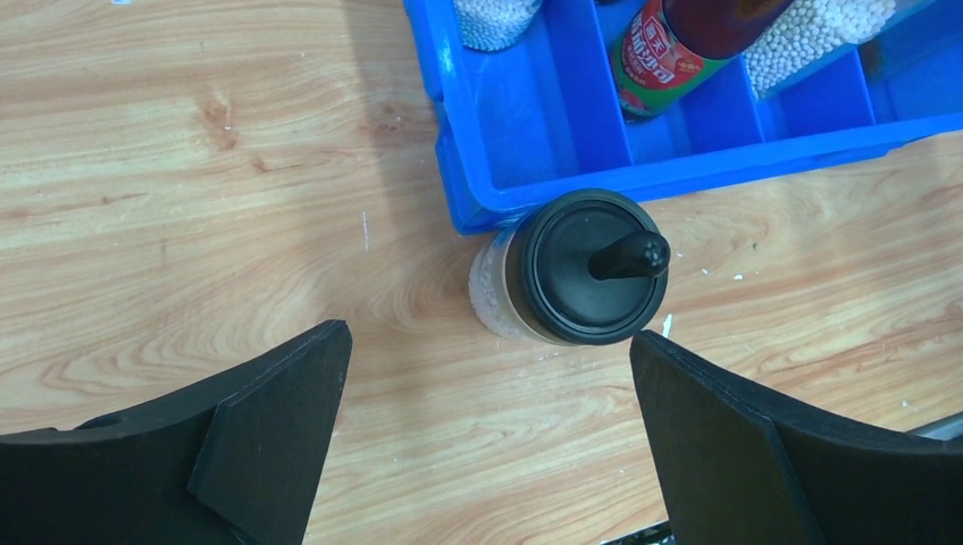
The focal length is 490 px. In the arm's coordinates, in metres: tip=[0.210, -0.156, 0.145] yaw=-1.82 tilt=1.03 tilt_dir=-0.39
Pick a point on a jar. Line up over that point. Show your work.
Jar: pixel (570, 271)
Spot straight below the gripper: (435, 341)
Offset right in the image ≈ 0.037 m
Offset up in the image ≈ 0.025 m
Image right, in the arm's axes = (cos(yaw), sin(yaw)) = (cos(-1.82), sin(-1.82)) = (-0.247, -0.969)
Image up, in the arm's axes = (-sin(yaw), cos(yaw)) = (0.969, -0.247)
Move = offset right · image right + offset up · image up = 0.037 · (-0.247, -0.969) + 0.025 · (0.969, -0.247) = (0.015, -0.042) m
Goal = tip + move = (0.210, -0.156) + (0.015, -0.042) = (0.225, -0.198) m
Length of the move = √(0.015² + (-0.042)²) = 0.045 m
Lined up before moving (within 0.02 m)? 0.045 ≥ 0.02, so no
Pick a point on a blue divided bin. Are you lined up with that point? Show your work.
Blue divided bin: pixel (536, 139)
Spot straight below the gripper: (435, 341)
Offset right in the image ≈ 0.058 m
Offset up in the image ≈ 0.124 m
Image right, in the arm's axes = (cos(yaw), sin(yaw)) = (cos(-1.82), sin(-1.82)) = (-0.247, -0.969)
Image up, in the arm's axes = (-sin(yaw), cos(yaw)) = (0.969, -0.247)
Move = offset right · image right + offset up · image up = 0.058 · (-0.247, -0.969) + 0.124 · (0.969, -0.247) = (0.106, -0.087) m
Goal = tip + move = (0.210, -0.156) + (0.106, -0.087) = (0.316, -0.243) m
Length of the move = √(0.106² + (-0.087)²) = 0.137 m
Lined up (within 0.02 m)? 0.137 ≥ 0.02, so no
